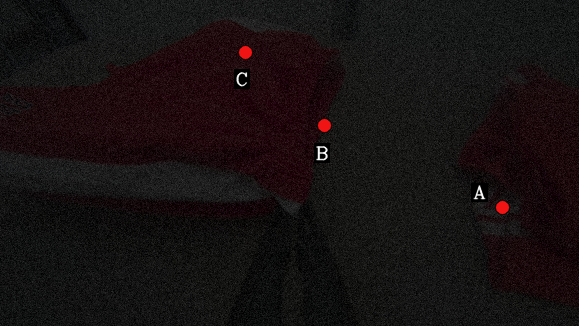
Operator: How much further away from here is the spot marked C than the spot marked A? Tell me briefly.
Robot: About 10.8 cm.
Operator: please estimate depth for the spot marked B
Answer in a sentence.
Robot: The depth is 20.6 cm.
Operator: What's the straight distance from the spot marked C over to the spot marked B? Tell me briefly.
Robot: Best guess: 10.7 cm.
